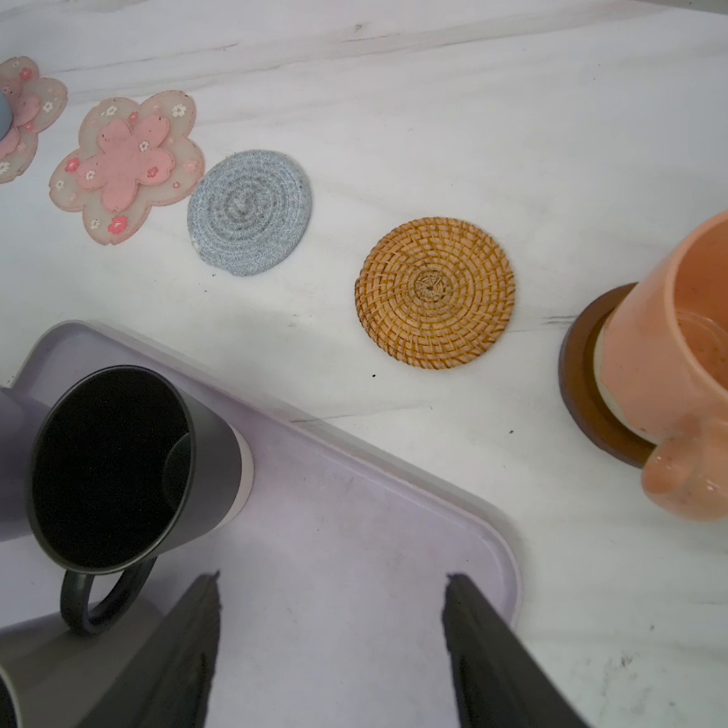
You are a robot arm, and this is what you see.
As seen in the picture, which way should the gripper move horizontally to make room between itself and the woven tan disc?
Left.
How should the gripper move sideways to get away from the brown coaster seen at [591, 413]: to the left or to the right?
Left.
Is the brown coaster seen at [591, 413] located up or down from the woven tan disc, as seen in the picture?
Down.
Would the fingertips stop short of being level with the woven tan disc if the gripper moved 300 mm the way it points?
No.
